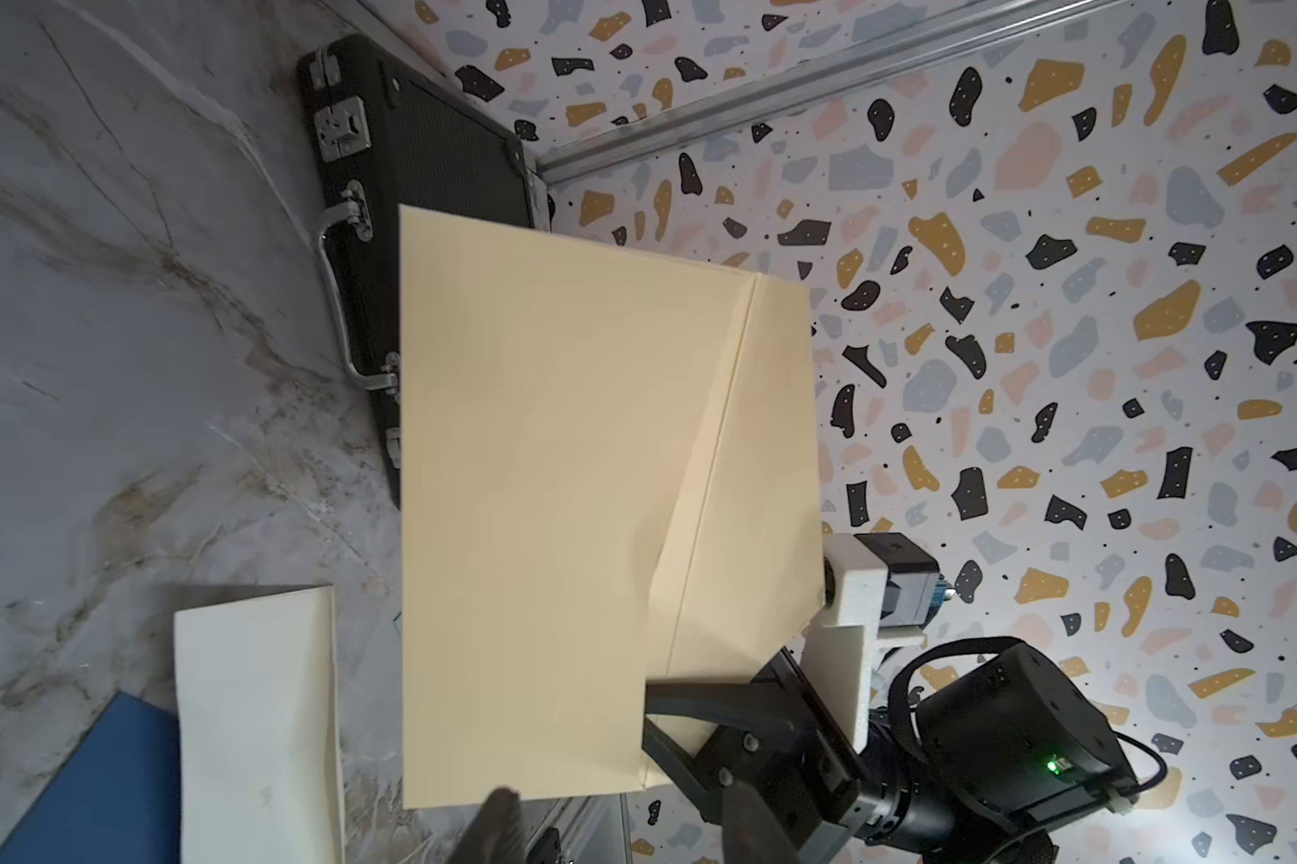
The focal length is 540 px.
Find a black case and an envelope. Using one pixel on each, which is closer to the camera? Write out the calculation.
Black case: at (405, 146), depth ≈ 36.6 cm
Envelope: at (611, 446), depth ≈ 18.2 cm
Comparison: 18.2 < 36.6
Closer to the camera: envelope
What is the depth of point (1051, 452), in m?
0.609
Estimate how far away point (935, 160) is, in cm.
59.2
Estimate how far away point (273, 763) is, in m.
0.315
